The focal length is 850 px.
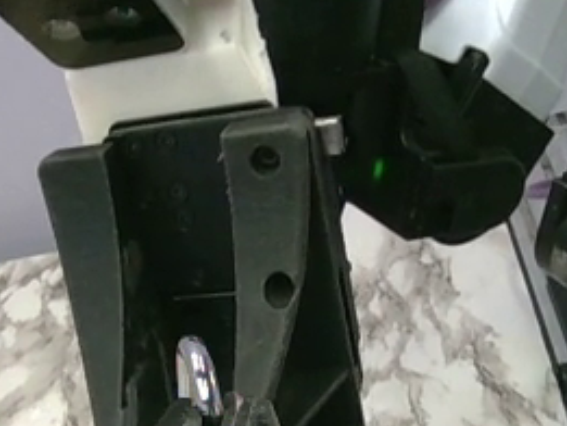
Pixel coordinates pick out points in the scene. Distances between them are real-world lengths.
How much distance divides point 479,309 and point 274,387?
452 mm

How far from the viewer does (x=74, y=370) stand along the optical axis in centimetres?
68.1

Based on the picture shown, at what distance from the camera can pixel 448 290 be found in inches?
26.00

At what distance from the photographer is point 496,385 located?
0.574 metres

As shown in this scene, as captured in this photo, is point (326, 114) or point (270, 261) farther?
point (326, 114)

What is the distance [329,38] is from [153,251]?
0.327ft

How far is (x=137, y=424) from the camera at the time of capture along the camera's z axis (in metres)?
0.217

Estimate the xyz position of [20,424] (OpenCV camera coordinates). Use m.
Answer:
(-0.206, 0.165, 0.646)

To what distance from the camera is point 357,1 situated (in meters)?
0.295

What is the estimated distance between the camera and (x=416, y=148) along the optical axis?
1.094ft

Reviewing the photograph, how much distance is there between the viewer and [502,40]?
0.340 meters

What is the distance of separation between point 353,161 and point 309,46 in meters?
0.060

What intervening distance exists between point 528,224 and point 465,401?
19.2 cm

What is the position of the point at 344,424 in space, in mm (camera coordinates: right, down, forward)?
(18, 63, 247)

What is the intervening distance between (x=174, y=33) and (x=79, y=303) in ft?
0.249

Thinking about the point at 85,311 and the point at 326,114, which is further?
the point at 326,114

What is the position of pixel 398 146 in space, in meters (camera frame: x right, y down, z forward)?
(0.044, -0.025, 0.337)

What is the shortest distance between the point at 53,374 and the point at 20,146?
24.7 cm

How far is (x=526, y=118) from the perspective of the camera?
1.164 feet

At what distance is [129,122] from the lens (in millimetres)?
246
